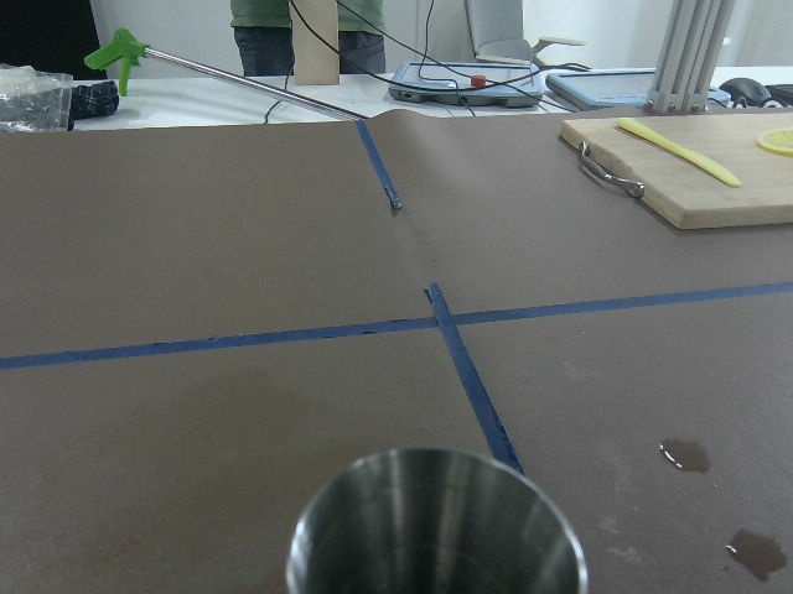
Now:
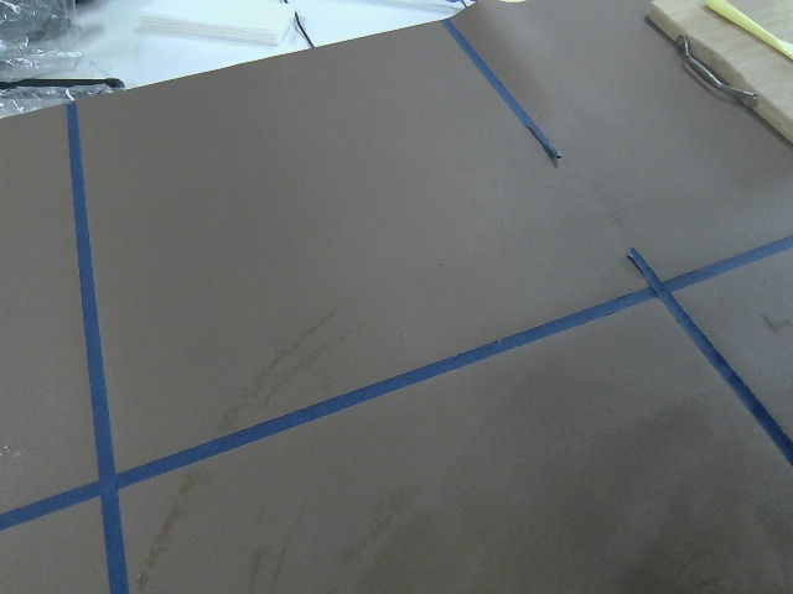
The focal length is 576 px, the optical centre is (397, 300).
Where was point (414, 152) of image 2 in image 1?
[257, 192]
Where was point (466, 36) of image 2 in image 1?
[372, 131]
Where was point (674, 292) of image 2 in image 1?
[461, 325]
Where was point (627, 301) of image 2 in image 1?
[397, 325]
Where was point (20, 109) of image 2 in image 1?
out of view
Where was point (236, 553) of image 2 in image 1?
out of view
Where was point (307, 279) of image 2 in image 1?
[62, 261]
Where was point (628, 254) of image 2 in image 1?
[427, 288]
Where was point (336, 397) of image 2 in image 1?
out of view
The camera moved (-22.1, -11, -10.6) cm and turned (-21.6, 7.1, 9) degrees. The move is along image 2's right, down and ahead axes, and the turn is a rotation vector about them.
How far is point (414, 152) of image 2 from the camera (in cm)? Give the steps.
Match in image 1: (257, 192)
Lens distortion: small
With the camera's turn undone = (257, 192) rotated by (21.6, -7.1, -9) degrees = (111, -37)
Parallax in x = 111 - 414 = -303 px
Pixels from centre = 111 - 397 = -286 px
Depth = (focal length * move right - pixels from centre * move ahead) / parallax = (576 * (-22.1) - (-286) * (-10.6)) / (-303) = (-12729.6 - 3031.6) / (-303) = -15761.2 / (-303) = 52.0 cm
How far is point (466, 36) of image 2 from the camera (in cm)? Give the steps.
Match in image 1: (372, 131)
Lens distortion: small
With the camera's turn undone = (372, 131) rotated by (21.6, -7.1, -9) degrees = (233, -140)
Parallax in x = 233 - 466 = -233 px
Pixels from centre = 233 - 397 = -164 px
Depth = (focal length * move right - pixels from centre * move ahead) / parallax = (576 * (-22.1) - (-164) * (-10.6)) / (-233) = (-12729.6 - 1738.4) / (-233) = -14468 / (-233) = 62.1 cm
